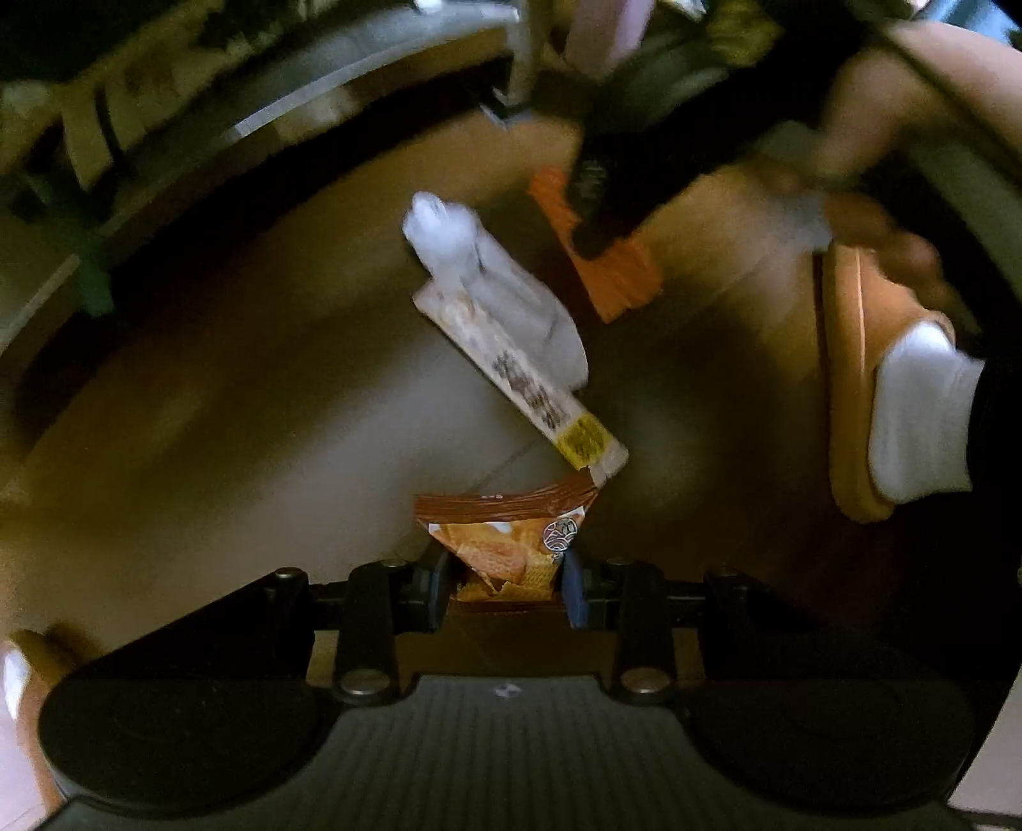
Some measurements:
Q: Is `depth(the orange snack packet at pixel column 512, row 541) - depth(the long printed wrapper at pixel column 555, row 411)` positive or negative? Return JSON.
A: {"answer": "negative"}
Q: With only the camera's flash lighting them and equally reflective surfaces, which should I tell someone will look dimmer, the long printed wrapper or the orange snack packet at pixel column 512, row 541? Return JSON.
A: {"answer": "the long printed wrapper"}
